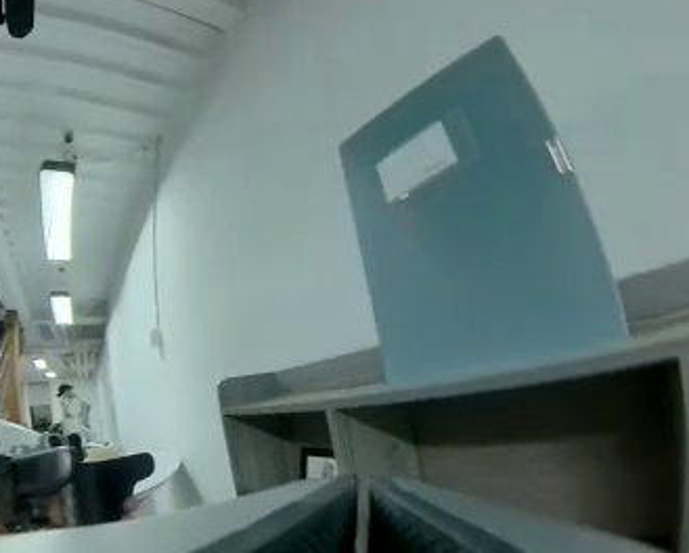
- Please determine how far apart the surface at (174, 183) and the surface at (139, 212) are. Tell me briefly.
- Looks like 104.7 cm.
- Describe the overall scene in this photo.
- The view looks up at a shelf unit against a pale wall, with a blue folder or file box standing on top of it. To the left, a long room stretches away under a white ceiling with hanging lights, with furniture and a person-like figure in the background. Two dark gripper fingers show at the bottom edge.
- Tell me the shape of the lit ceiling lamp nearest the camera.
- A long, narrow rectangle
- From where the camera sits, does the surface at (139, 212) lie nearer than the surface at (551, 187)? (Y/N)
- N
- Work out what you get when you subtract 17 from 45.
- Subtracting 17 from 45 gives 28.
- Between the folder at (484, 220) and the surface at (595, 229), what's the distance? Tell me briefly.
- approx 9.5 cm
